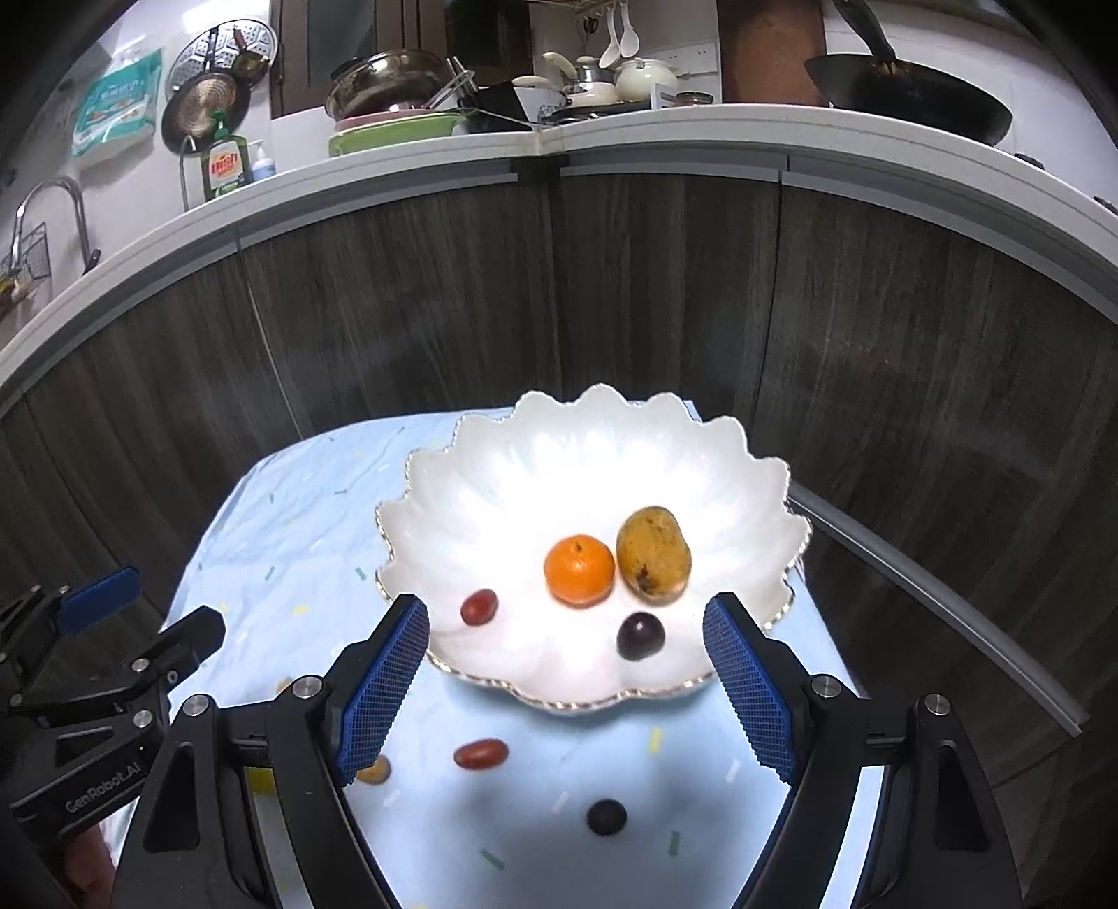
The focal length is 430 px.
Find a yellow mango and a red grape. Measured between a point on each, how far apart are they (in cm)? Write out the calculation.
Yellow mango: at (654, 554), depth ≈ 26.3 cm
Red grape: at (479, 756), depth ≈ 19.8 cm
Offset in the image plane ≈ 14.6 cm
Depth offset = 26.3 − 19.8 = 6.5 cm
Straight-line distance = √(offset in the image plane² + depth offset²) = √(14.6² + 6.5²) = 16.0 cm
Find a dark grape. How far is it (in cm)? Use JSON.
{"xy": [606, 817], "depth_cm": 16.9}
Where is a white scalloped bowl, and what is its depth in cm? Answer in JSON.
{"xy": [490, 476], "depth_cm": 36.3}
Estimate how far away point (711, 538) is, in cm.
31.1
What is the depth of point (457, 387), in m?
0.647
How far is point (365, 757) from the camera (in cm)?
6.6
